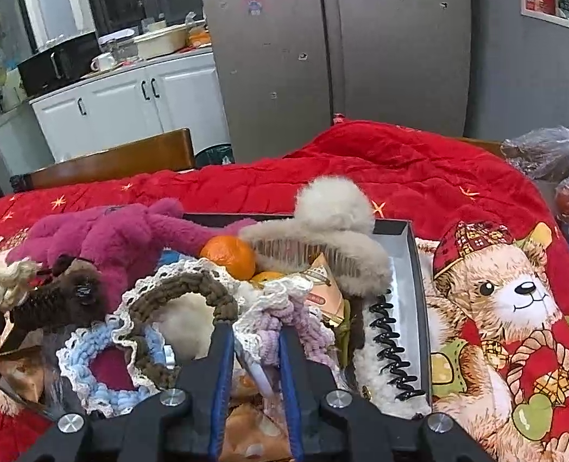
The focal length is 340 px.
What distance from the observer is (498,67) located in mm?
815

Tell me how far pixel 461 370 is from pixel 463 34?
43.93 inches

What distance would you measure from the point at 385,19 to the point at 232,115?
25.28 inches

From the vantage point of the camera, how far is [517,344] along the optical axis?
0.193m

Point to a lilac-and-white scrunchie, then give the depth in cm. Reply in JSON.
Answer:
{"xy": [294, 314], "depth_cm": 13.2}

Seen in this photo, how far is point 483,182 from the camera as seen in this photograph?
0.352 meters

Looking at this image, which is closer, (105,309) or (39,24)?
(105,309)

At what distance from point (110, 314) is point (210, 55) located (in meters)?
1.514

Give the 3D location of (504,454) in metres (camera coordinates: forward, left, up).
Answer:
(0.140, -0.143, -0.136)

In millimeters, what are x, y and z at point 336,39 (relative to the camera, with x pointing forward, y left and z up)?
(947, -180, 621)

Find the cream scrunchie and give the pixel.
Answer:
(4, 276)

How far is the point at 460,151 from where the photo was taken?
1.292 ft

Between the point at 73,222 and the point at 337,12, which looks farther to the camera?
the point at 337,12

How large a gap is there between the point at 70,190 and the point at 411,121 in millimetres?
1074

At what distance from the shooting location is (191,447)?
0.198ft

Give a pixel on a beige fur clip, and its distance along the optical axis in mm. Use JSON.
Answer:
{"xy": [332, 217], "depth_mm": 219}

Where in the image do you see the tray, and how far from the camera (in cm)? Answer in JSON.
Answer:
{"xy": [402, 250], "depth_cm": 25.4}

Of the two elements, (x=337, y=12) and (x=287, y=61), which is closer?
(x=337, y=12)

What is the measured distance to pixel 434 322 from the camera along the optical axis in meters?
0.225

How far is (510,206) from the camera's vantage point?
31.3 cm

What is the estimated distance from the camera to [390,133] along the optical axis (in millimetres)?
401
